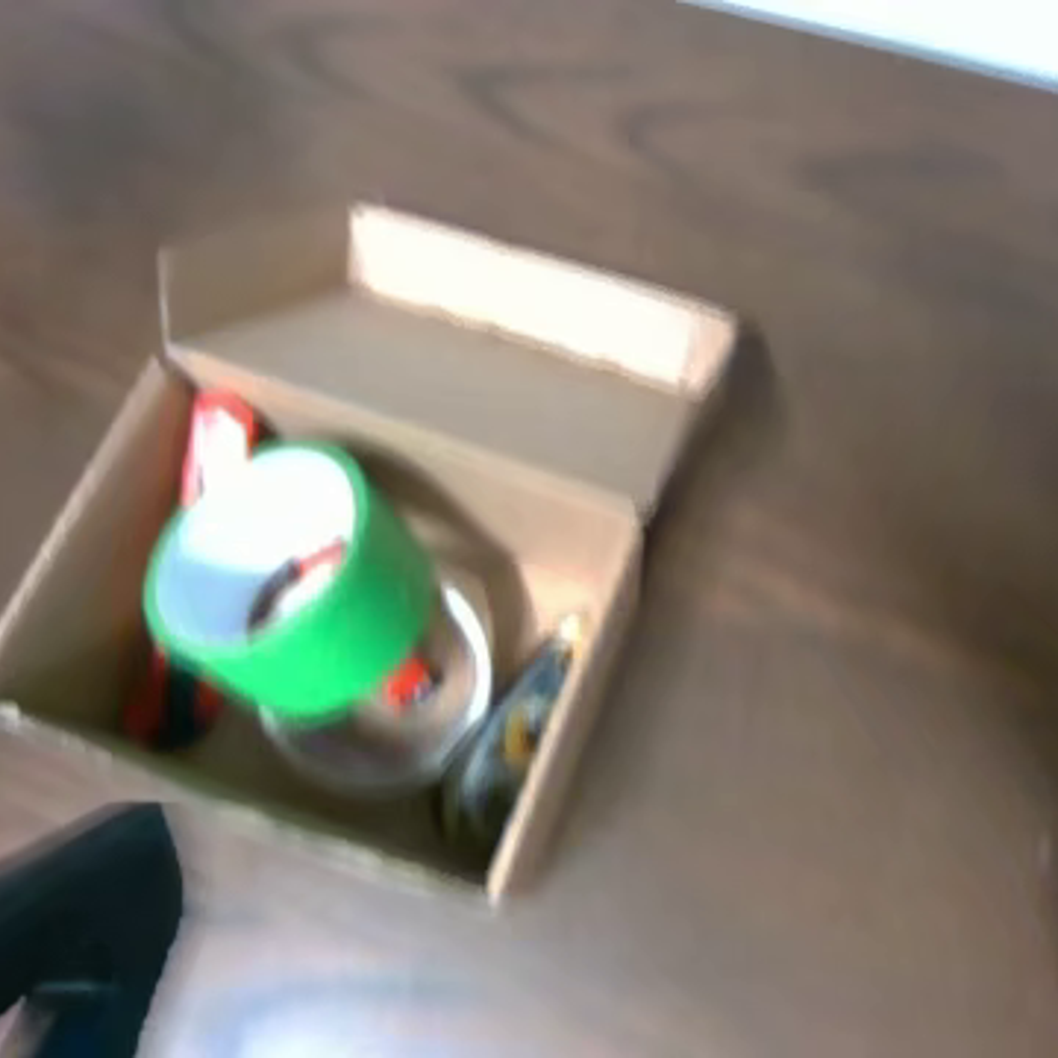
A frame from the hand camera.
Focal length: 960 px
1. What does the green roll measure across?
The green roll: about 8.2 centimetres.
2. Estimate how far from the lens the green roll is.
31.4 centimetres or so.
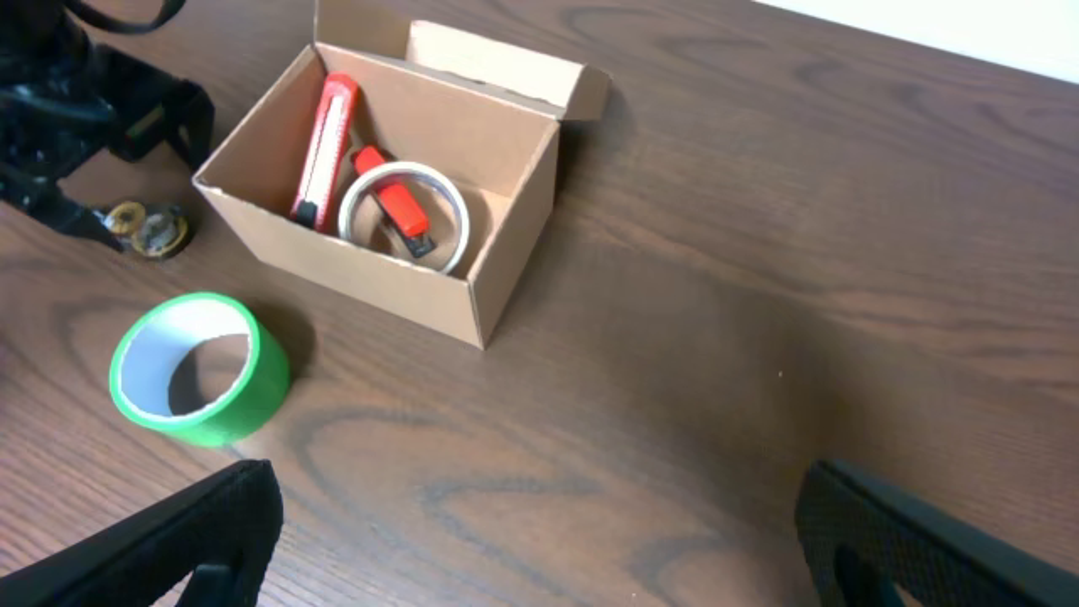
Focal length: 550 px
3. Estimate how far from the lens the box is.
38.0 centimetres or so.
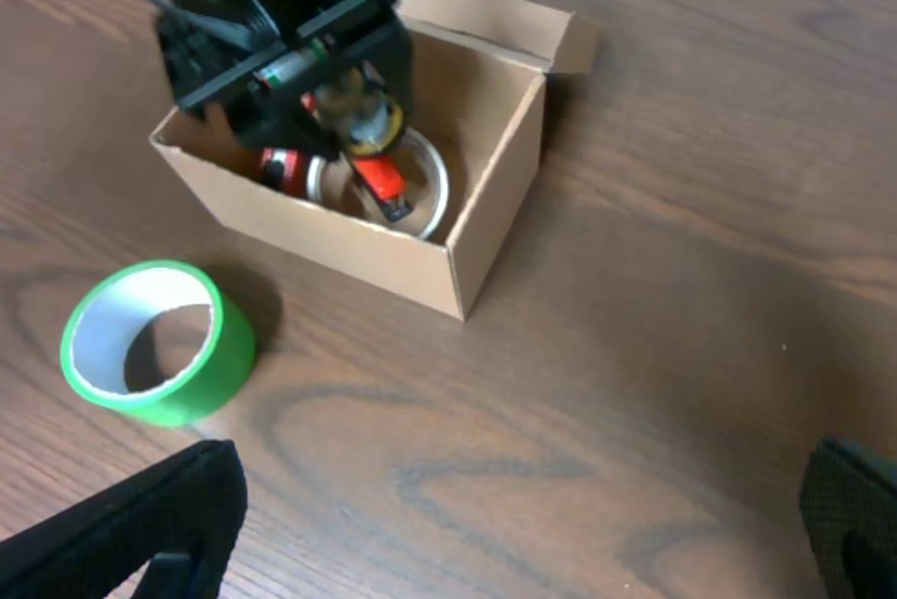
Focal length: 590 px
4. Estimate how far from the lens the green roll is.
36.9 centimetres or so.
